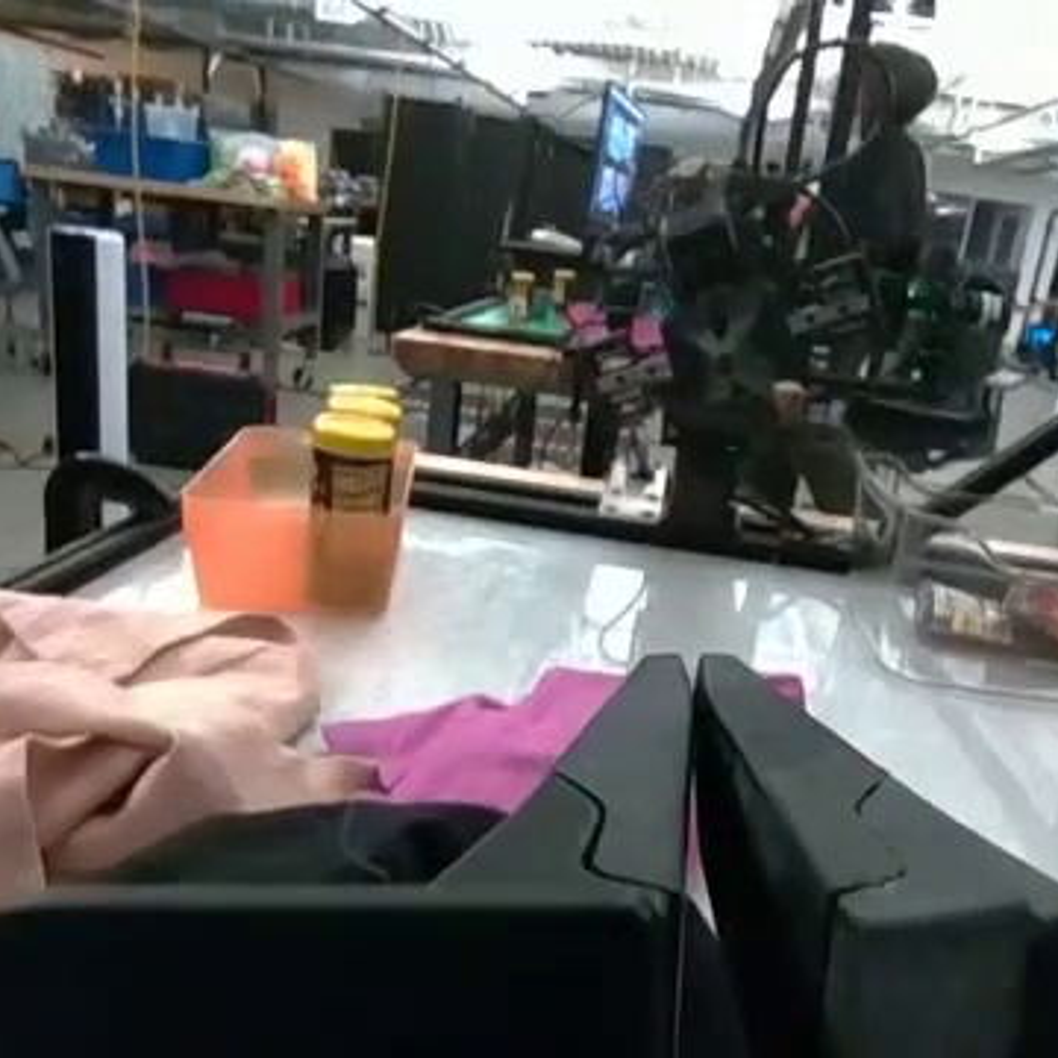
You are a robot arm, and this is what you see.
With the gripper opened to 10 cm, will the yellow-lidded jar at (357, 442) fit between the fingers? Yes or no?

yes

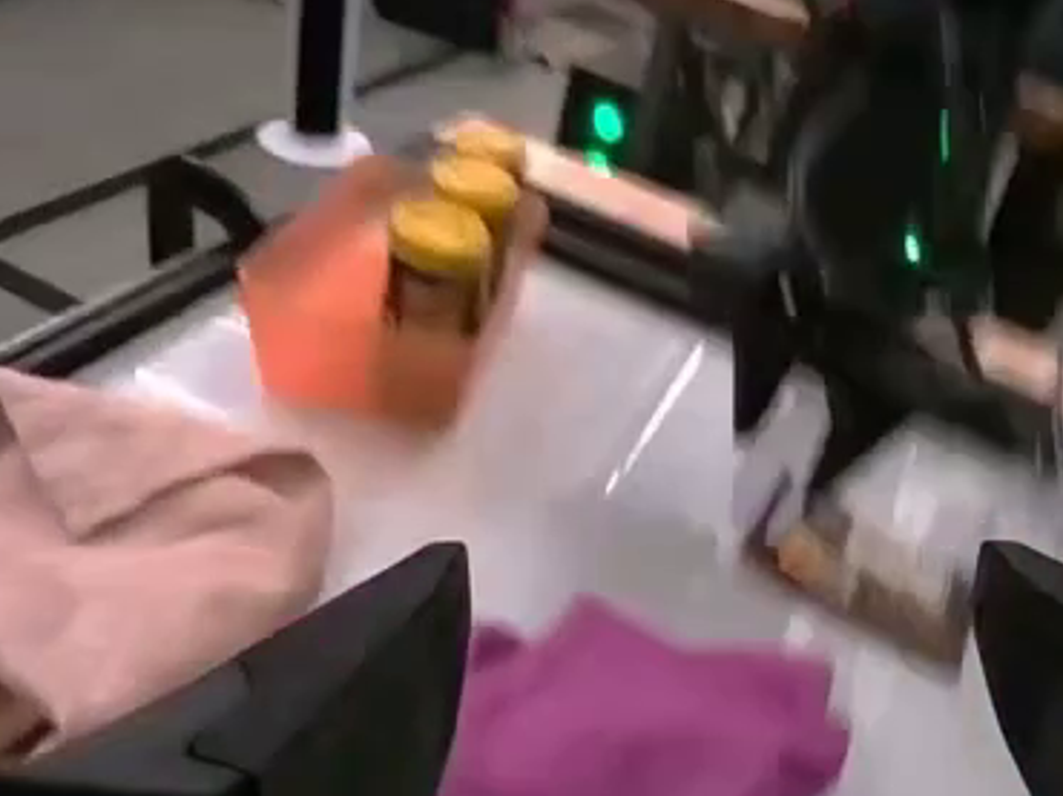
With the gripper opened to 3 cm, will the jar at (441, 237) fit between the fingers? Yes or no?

no

